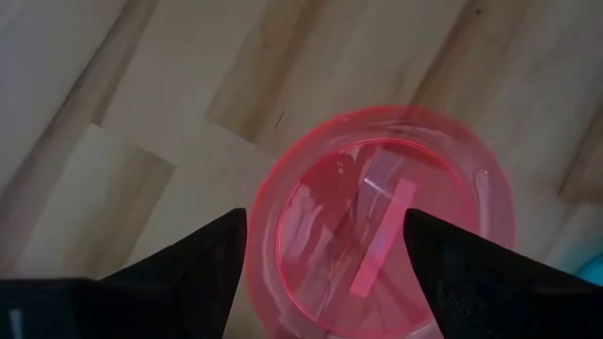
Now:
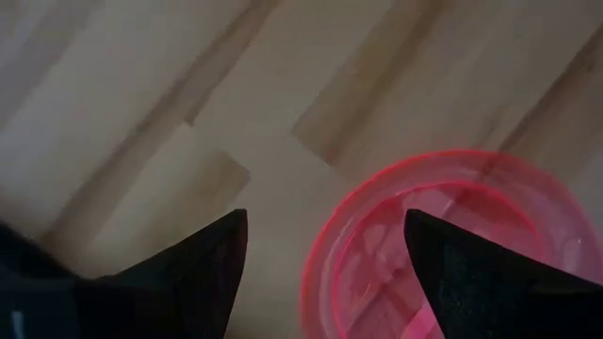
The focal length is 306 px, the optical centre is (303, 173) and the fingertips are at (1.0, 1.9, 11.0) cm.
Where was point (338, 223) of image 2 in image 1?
[269, 194]
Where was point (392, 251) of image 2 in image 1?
[326, 211]
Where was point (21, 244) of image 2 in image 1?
out of view
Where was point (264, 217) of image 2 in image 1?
[193, 204]
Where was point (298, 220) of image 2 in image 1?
[229, 201]
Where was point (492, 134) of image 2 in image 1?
[401, 89]
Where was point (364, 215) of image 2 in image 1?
[293, 183]
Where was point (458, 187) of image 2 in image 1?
[378, 143]
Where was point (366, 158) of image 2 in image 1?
[285, 129]
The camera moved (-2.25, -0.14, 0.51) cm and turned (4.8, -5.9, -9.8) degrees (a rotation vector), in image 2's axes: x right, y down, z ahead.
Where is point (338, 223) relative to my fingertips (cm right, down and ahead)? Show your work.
Same point in image 1: (269, 194)
Lens distortion: small
Corrected for the turn = (269, 194) rotated by (-4.8, 5.9, 9.8) degrees = (295, 216)
Disparity in x = 295 - 338 = -43 px
Pixels from centre = 295 - 303 = -8 px
Depth = (focal length * move right - pixels from centre * move ahead) / disparity = (306 * (-2.25) - (-8) * 0.51) / (-43) = (-688.5 - (-4.08)) / (-43) = -684.42 / (-43) = 15.9 cm
Right of the camera = (x - centre x) * depth / focal length = (338 - 303) * 15.9 / 306 = 1.8 cm
Down from the camera = (y - centre y) * depth / focal length = (223 - 173) * 15.9 / 306 = 2.6 cm
From the fingertips = (right, down, depth) - fingertips = (1.8, 2.6, 15.9) - (1.0, 1.9, 11.0) = (0.8, 0.7, 4.9) cm
Between the fingers? no
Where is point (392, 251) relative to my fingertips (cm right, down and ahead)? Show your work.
Same point in image 1: (326, 211)
Lens distortion: small
Corrected for the turn = (326, 211) rotated by (-4.8, 5.9, 9.8) degrees = (349, 244)
Disparity in x = 349 - 392 = -43 px
Pixels from centre = 349 - 303 = 46 px
Depth = (focal length * move right - pixels from centre * move ahead) / disparity = (306 * (-2.25) - 46 * 0.51) / (-43) = (-688.5 - 23.46) / (-43) = -711.96 / (-43) = 16.6 cm
Right of the camera = (x - centre x) * depth / focal length = (392 - 303) * 16.6 / 306 = 4.8 cm
Down from the camera = (y - centre y) * depth / focal length = (251 - 173) * 16.6 / 306 = 4.2 cm
From the fingertips = (right, down, depth) - fingertips = (4.8, 4.2, 16.6) - (1.0, 1.9, 11.0) = (3.8, 2.3, 5.6) cm
Between the fingers? no
